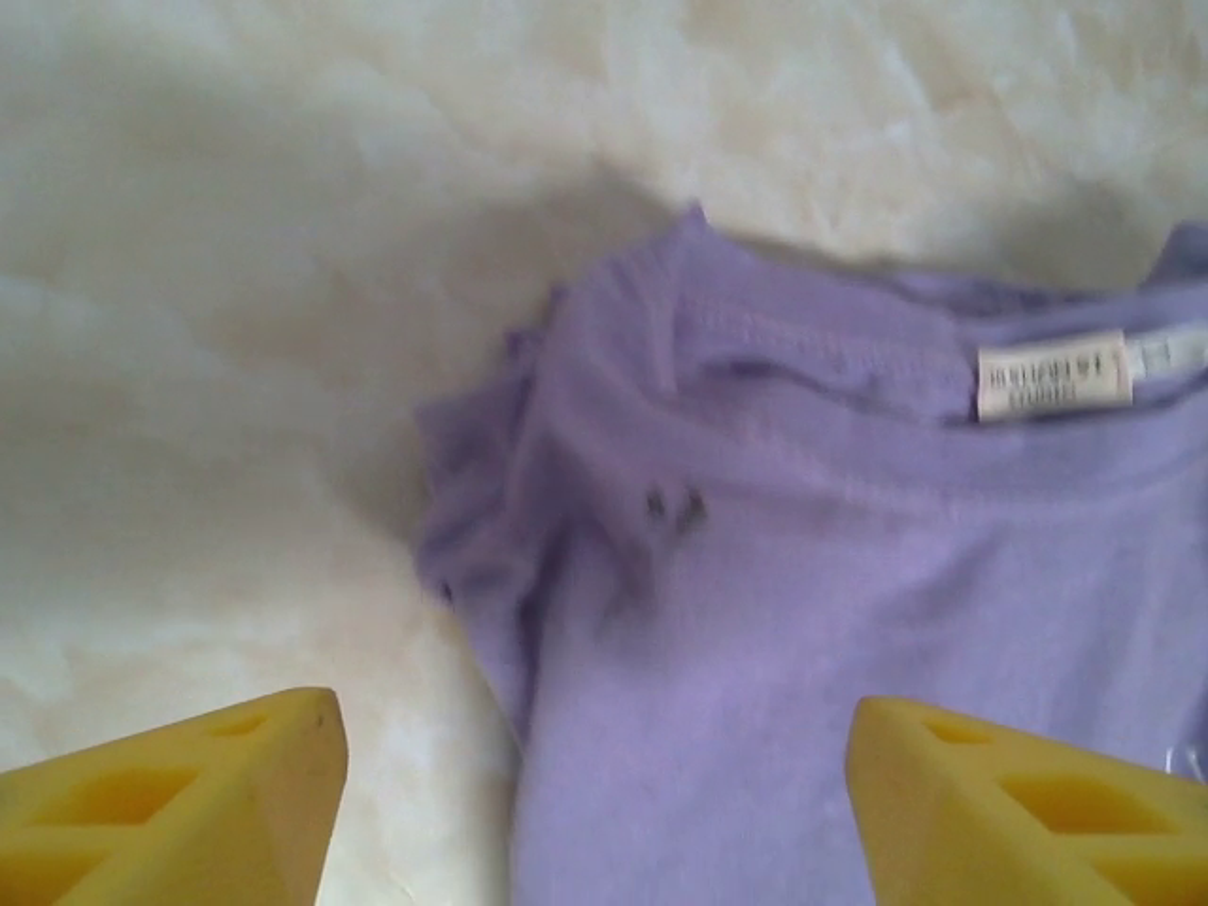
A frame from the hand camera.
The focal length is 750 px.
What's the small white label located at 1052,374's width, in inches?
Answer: 0.7
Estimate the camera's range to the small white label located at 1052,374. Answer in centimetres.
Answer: 18.3
